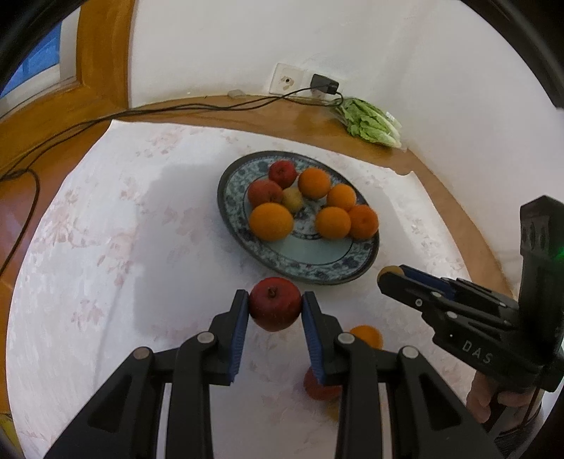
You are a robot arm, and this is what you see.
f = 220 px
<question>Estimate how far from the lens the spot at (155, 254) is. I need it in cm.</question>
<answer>Roughly 15.7 cm.</answer>
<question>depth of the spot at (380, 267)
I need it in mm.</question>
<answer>Roughly 219 mm.</answer>
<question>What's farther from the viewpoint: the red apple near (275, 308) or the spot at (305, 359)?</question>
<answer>The spot at (305, 359).</answer>
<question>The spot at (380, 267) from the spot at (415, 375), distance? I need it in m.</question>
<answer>Roughly 0.182 m.</answer>
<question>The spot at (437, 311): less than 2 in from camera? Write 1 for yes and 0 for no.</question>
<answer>0</answer>
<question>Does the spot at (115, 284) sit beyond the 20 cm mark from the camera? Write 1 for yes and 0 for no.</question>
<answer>0</answer>
